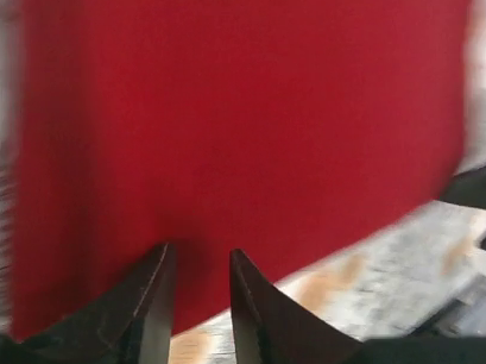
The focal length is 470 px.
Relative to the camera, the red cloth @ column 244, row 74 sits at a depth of 176 mm.
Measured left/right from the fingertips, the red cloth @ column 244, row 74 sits 17 mm right.
